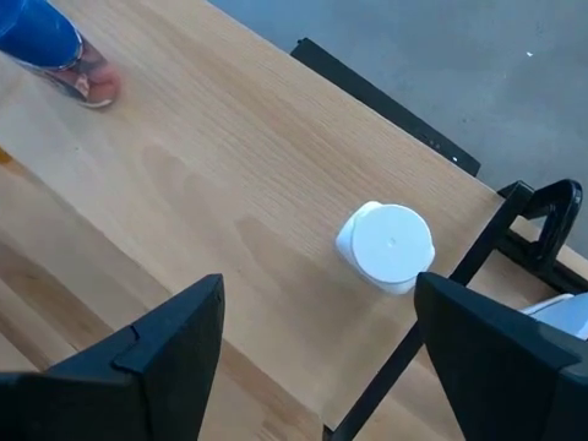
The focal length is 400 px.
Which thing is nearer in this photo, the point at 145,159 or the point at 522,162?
the point at 145,159

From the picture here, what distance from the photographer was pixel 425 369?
40.1 cm

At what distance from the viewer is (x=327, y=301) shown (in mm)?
274

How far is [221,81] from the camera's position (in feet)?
0.99

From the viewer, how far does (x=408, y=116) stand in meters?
0.83

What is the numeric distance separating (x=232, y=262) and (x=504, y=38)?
1.44 m

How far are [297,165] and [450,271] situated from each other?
129 millimetres

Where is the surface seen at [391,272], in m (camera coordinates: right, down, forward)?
(0.047, 0.025, 0.192)

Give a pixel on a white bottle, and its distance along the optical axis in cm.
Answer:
(386, 245), 19.4 cm

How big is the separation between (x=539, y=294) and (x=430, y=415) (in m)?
0.17

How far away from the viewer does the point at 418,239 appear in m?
0.19

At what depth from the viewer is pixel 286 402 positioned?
40.6cm

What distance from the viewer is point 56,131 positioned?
308mm

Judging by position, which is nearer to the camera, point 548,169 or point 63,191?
point 63,191

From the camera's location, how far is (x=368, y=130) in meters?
0.29

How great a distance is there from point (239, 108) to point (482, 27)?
1.37m

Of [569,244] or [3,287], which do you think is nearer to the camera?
[3,287]

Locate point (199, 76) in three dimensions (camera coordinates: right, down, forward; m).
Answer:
(-0.073, -0.111, 0.305)
